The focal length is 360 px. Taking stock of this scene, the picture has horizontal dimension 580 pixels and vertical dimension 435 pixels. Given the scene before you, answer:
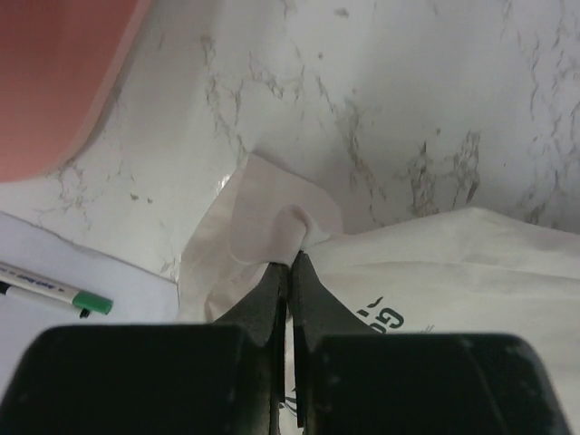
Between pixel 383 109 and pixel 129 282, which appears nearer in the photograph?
pixel 383 109

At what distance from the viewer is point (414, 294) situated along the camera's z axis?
0.966 feet

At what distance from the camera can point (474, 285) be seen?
296 millimetres

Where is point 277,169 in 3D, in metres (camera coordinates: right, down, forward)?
(-0.015, -0.043, 0.305)

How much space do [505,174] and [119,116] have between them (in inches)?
13.22

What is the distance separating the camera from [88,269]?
31.7 cm

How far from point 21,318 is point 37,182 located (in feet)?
0.42

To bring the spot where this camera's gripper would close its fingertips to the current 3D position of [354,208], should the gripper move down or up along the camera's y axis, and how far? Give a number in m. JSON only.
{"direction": "up", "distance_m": 0.027}

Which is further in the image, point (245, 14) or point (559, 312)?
point (559, 312)

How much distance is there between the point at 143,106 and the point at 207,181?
81mm

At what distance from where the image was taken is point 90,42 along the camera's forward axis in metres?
0.26

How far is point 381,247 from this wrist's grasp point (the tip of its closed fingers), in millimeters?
142

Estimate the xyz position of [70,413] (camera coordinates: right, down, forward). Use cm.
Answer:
(-1.9, 1.6, 3.0)

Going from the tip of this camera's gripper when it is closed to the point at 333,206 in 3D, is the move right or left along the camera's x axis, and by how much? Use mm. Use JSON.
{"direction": "right", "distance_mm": 34}

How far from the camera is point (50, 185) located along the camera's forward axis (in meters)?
0.31

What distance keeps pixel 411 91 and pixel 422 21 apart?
0.06m

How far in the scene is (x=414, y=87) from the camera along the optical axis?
0.30m

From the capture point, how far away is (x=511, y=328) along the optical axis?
1.036ft

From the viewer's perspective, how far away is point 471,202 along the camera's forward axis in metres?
0.31

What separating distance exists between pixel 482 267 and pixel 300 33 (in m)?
0.24

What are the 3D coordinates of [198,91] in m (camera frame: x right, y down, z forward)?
(-0.081, -0.107, 0.295)

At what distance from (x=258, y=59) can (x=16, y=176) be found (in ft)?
0.71

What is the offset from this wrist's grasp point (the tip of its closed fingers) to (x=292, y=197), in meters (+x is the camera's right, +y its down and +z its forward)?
(-0.001, -0.037, 0.151)

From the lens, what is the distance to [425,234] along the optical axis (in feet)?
0.91
